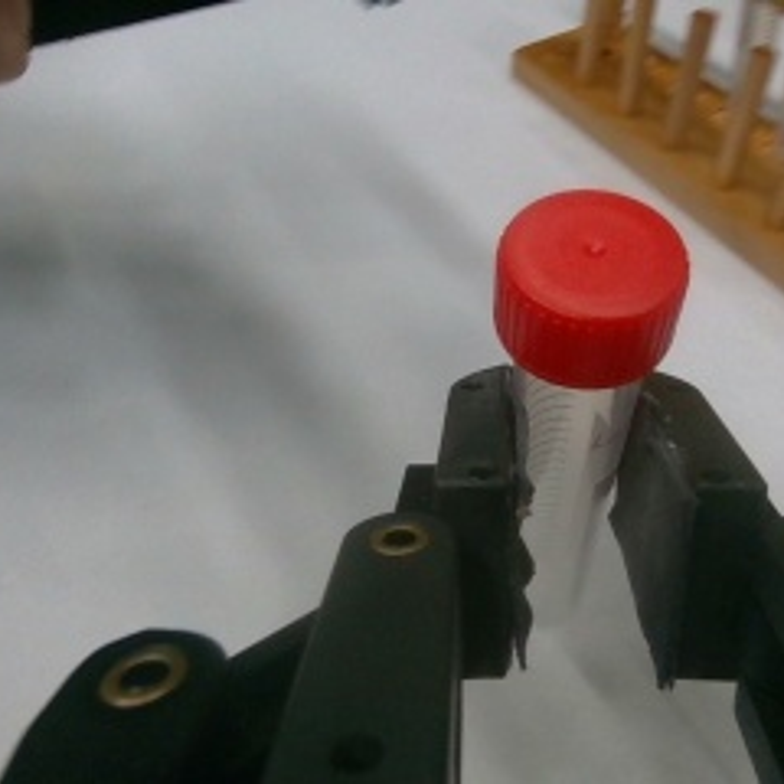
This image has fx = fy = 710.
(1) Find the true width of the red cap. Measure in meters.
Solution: 0.016
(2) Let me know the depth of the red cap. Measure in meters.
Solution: 0.062
